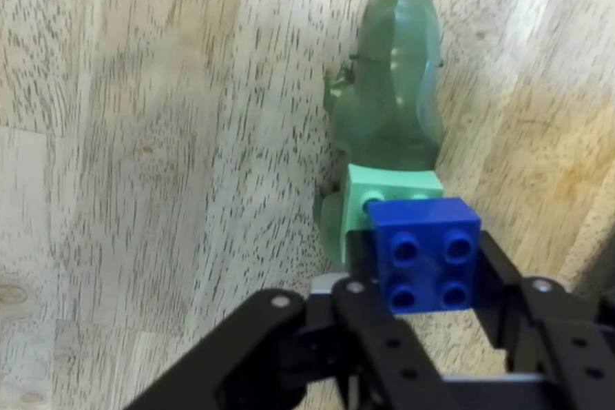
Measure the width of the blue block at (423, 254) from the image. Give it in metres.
I'd say 0.029 m.
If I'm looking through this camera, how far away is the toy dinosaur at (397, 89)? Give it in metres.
I'd estimate 0.176 m.
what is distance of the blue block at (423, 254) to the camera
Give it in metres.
Roughly 0.148 m.
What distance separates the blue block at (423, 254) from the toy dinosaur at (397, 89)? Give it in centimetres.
Roughly 6.1 cm.
